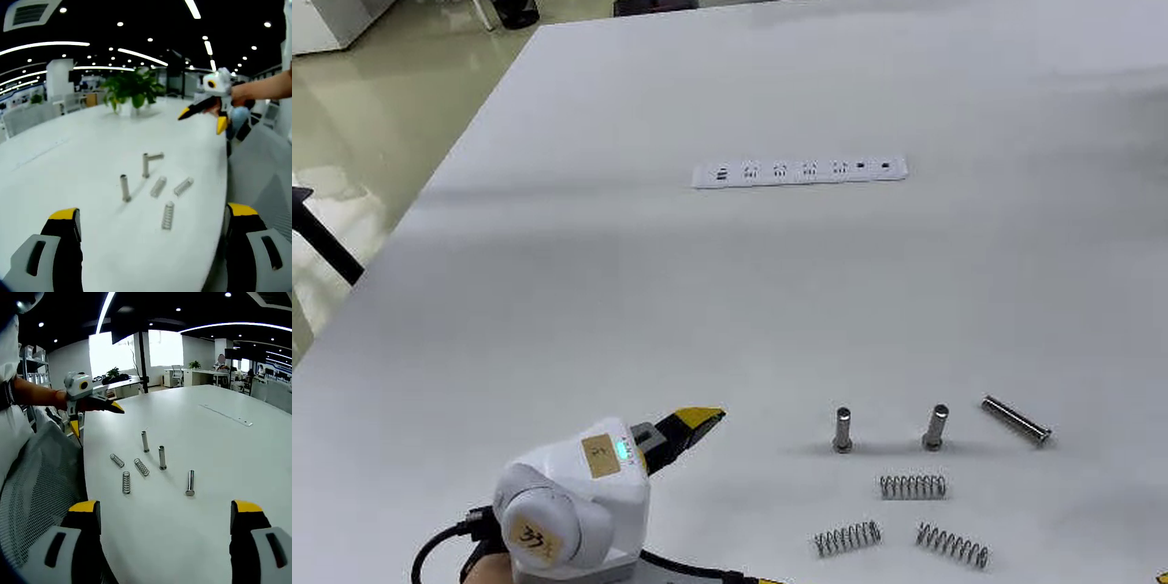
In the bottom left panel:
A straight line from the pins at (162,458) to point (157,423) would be 236 mm long.
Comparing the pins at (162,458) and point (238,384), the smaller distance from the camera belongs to the pins at (162,458).
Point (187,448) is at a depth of 333 mm.
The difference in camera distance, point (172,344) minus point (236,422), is 3881 mm.
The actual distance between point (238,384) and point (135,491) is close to 4341 mm.
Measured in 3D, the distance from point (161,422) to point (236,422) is 309 mm.
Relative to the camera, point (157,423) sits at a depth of 482 mm.
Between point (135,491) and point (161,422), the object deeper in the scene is point (161,422).
